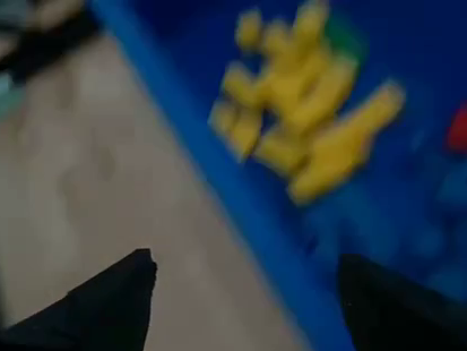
In the left-right direction, the yellow block at pixel (x=280, y=153) is displaced from the claw by 0.067 metres to the right.
The forward distance from the fingertips along the gripper's pointing direction to the yellow block at pixel (x=280, y=153) is 0.309 metres.
